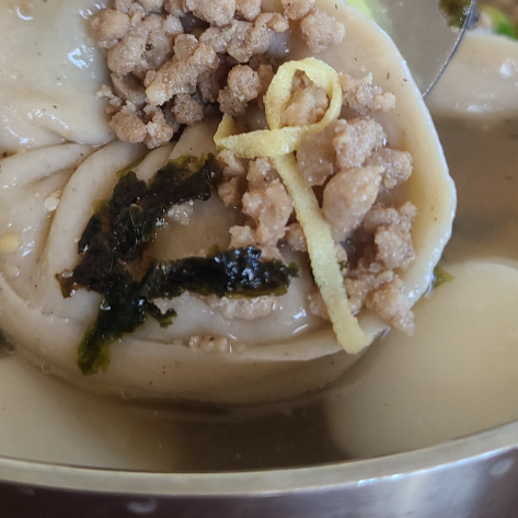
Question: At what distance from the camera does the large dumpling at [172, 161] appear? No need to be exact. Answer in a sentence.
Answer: Relative to the camera, the large dumpling at [172, 161] sits at a depth of 155 mm.

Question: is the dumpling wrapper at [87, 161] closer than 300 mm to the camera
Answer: Yes.

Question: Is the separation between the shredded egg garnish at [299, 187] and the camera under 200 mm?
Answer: Yes.

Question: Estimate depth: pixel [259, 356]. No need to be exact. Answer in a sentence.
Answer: Relative to the camera, pixel [259, 356] sits at a depth of 146 mm.

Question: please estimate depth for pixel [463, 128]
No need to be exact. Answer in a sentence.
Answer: The camera sees pixel [463, 128] at a depth of 193 mm.

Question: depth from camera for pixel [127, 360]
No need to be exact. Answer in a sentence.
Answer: Pixel [127, 360] appears at a camera distance of 149 mm.

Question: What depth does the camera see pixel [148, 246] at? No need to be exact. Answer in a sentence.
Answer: The distance between the lens and pixel [148, 246] is 152 mm.

